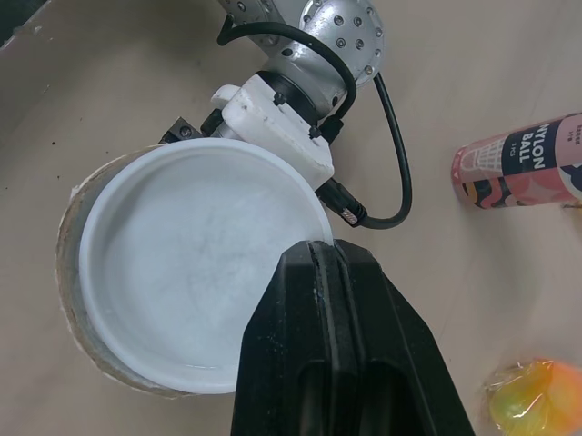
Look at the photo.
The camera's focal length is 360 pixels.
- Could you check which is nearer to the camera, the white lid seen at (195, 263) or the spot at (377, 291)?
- the spot at (377, 291)
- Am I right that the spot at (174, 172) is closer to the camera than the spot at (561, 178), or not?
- yes
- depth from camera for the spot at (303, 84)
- 188 mm
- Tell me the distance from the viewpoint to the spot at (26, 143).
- 197 mm
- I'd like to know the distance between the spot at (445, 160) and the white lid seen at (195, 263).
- 291 mm
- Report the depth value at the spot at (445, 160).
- 328 mm
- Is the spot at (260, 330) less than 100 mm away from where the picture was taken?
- yes
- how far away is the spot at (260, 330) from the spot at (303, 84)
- 155 mm
